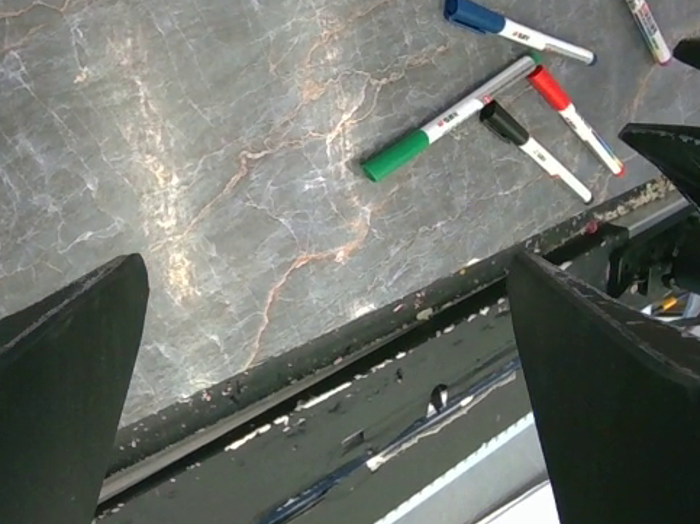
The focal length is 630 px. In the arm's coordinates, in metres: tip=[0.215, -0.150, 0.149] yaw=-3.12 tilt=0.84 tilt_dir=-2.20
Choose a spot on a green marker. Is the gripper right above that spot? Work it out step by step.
Green marker: pixel (399, 154)
Where the gripper would land: (139, 163)
Gap right in the image ≈ 0.138 m
Gap up in the image ≈ -0.010 m
Image right, in the arm's axes = (cos(yaw), sin(yaw)) = (cos(-3.12), sin(-3.12)) = (-1.000, -0.022)
Image up, in the arm's axes = (-sin(yaw), cos(yaw)) = (0.022, -1.000)
Move = gap right × image right + gap up × image up = 0.138 × (-1.000, -0.022) + (-0.010) × (0.022, -1.000) = (-0.138, 0.007) m
New position = tip + move = (0.215, -0.150) + (-0.138, 0.007) = (0.077, -0.143) m
Length of the move = √((-0.138)² + 0.007²) = 0.138 m
Lined up (within 0.02 m)? 0.138 ≥ 0.02, so no
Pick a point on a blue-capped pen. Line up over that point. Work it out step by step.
Blue-capped pen: pixel (467, 13)
Where the gripper would land: (139, 163)
Gap right in the image ≈ 0.180 m
Gap up in the image ≈ 0.063 m
Image right, in the arm's axes = (cos(yaw), sin(yaw)) = (cos(-3.12), sin(-3.12)) = (-1.000, -0.022)
Image up, in the arm's axes = (-sin(yaw), cos(yaw)) = (0.022, -1.000)
Move = gap right × image right + gap up × image up = 0.180 × (-1.000, -0.022) + 0.063 × (0.022, -1.000) = (-0.179, -0.067) m
New position = tip + move = (0.215, -0.150) + (-0.179, -0.067) = (0.036, -0.217) m
Length of the move = √((-0.179)² + (-0.067)²) = 0.191 m
Lined up before the move (within 0.02 m)? 0.191 ≥ 0.02, so no
